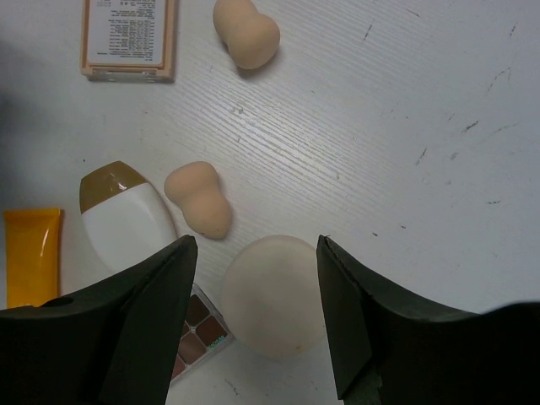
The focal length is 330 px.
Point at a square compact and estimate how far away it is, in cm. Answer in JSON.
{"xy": [205, 332], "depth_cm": 25.1}
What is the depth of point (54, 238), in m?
0.252
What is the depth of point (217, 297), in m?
0.256
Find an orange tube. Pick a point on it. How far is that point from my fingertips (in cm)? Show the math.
Where the fingertips would meet: at (256, 244), depth ≈ 14.9 cm
Orange tube: at (32, 229), depth ≈ 25.0 cm
Forward = object depth − fingertip depth = 25.0 − 14.9 = 10.1 cm
Right of the fingertips ≈ -17.6 cm
Down from the fingertips ≈ 0.1 cm
Total distance = √(forward² + right² + down²) = √(10.1² + (-17.6)² + 0.1²) = 20.3 cm
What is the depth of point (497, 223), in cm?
24.9
